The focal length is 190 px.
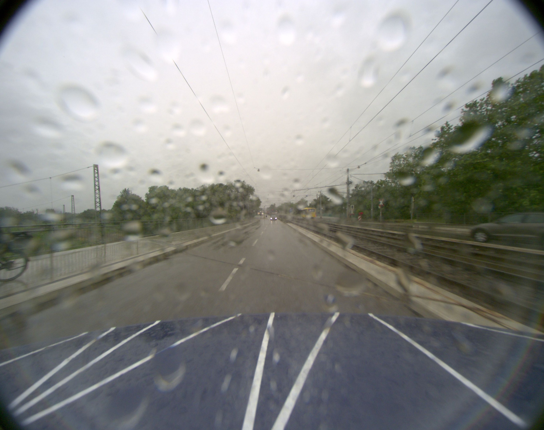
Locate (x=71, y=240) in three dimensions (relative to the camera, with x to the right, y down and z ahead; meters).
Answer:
(-9.05, 1.06, 8.57)

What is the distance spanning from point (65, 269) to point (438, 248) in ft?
43.2

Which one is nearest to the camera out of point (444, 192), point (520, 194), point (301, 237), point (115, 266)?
point (115, 266)

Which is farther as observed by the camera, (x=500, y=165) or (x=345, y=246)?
(x=500, y=165)

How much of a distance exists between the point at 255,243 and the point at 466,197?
2216 centimetres

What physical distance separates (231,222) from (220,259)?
3354 centimetres

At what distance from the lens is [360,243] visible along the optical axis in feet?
33.1

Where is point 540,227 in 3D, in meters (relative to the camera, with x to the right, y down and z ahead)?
(10.79, 0.41, 7.71)

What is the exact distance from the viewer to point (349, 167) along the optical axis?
125 feet

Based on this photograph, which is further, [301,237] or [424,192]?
[424,192]

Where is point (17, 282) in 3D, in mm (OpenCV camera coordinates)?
(-5974, 1522, 4471)

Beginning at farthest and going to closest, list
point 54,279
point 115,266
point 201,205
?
point 201,205, point 115,266, point 54,279

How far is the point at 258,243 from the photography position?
1132 centimetres

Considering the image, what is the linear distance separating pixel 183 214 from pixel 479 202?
51132 millimetres

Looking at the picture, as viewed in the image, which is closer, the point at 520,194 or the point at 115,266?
the point at 115,266

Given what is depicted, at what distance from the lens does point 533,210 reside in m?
15.6

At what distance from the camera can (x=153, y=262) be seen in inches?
277

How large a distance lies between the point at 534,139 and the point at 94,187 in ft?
138

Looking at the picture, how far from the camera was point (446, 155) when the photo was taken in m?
20.4

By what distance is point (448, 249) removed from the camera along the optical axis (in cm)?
725

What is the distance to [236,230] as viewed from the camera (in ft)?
71.8

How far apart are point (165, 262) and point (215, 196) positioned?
44967 mm

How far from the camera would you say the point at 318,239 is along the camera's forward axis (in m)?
10.8
